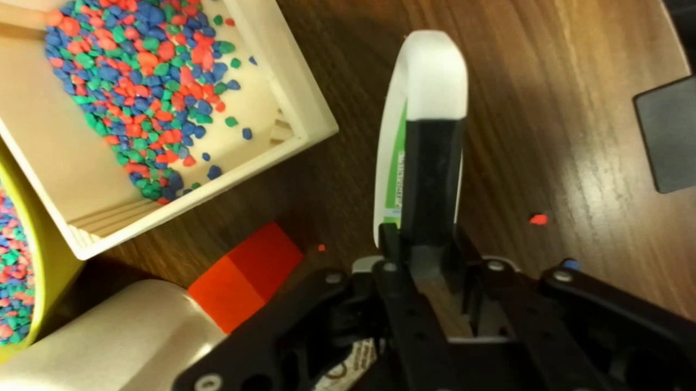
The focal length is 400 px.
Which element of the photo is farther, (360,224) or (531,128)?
(360,224)

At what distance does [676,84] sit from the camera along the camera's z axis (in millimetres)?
182

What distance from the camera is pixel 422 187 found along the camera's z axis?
0.447ft

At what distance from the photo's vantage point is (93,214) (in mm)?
200

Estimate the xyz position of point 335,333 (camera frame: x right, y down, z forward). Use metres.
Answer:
(-0.005, 0.040, 0.119)

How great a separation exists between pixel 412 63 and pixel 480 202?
11.2cm

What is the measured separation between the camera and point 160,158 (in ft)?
0.758

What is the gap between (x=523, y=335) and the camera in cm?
8.9

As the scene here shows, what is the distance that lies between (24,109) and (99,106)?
3.5 centimetres

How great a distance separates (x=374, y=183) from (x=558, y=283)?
0.397ft

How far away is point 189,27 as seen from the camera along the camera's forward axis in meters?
0.203

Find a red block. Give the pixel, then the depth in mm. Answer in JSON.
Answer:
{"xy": [245, 276], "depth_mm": 182}

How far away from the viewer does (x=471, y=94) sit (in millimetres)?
202

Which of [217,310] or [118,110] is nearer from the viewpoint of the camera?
[217,310]

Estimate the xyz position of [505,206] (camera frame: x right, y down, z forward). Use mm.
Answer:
(83, 4, 214)

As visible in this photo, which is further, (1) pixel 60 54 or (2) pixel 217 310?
(1) pixel 60 54

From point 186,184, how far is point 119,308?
0.078 metres

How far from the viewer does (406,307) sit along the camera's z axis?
0.325ft
